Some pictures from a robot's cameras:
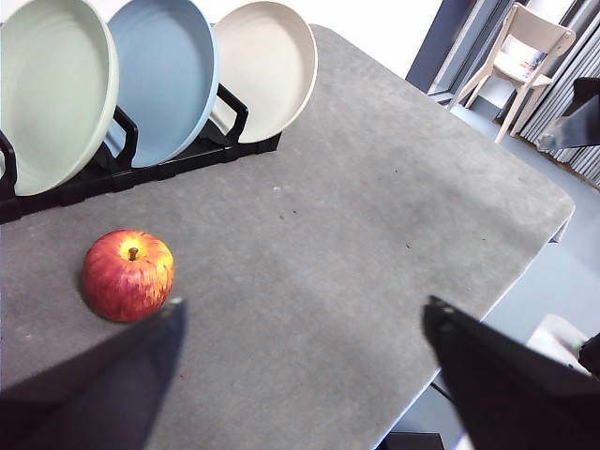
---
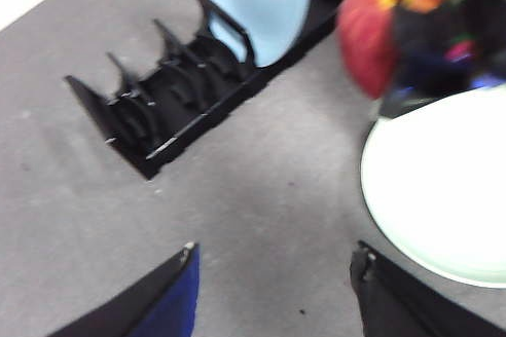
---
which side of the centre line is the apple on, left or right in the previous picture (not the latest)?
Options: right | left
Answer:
left
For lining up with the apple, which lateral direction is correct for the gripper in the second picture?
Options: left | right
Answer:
right
